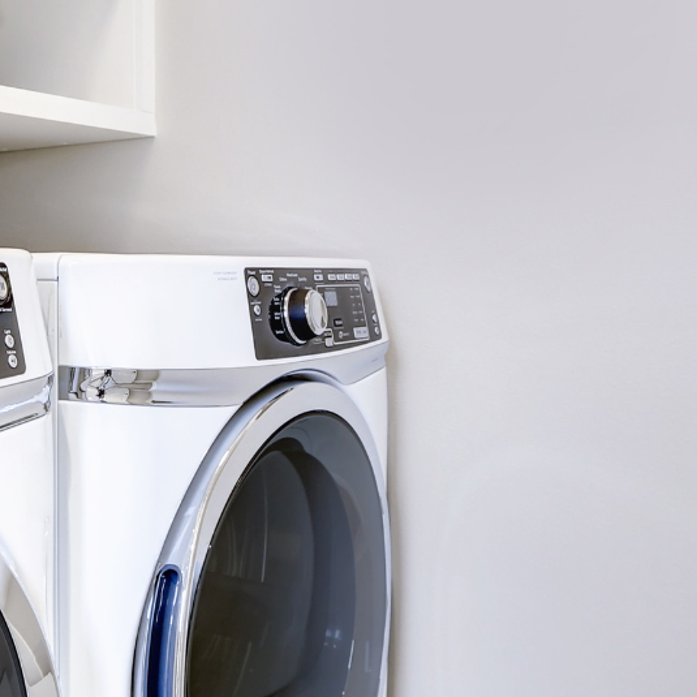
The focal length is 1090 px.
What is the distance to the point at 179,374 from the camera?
1.06m

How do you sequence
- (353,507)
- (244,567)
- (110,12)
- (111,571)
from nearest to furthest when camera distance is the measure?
1. (111,571)
2. (244,567)
3. (353,507)
4. (110,12)

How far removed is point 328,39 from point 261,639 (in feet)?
2.79

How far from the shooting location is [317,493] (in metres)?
1.35

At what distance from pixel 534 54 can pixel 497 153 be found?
14 centimetres

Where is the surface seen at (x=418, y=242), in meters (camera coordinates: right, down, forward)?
(0.10, -0.15, 1.56)

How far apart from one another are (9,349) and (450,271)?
2.56 ft

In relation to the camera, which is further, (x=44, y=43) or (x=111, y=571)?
(x=44, y=43)

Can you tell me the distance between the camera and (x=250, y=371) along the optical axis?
3.78 feet

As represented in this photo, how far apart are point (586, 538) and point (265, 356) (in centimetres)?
54

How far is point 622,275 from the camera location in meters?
1.44

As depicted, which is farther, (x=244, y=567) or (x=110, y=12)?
(x=110, y=12)

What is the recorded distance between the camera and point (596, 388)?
146 cm

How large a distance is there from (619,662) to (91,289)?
859mm

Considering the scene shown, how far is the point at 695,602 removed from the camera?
1427mm

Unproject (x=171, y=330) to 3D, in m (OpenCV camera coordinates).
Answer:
(-0.17, -0.02, 1.07)

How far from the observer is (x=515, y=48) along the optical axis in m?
1.48

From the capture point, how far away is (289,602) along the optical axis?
4.31 ft

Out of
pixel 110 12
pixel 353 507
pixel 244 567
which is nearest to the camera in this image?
pixel 244 567

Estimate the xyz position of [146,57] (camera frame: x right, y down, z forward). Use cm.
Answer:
(-33, -47, 172)

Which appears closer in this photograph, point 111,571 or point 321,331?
point 111,571

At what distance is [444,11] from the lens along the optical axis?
1515 millimetres

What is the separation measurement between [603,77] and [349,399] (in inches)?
20.6
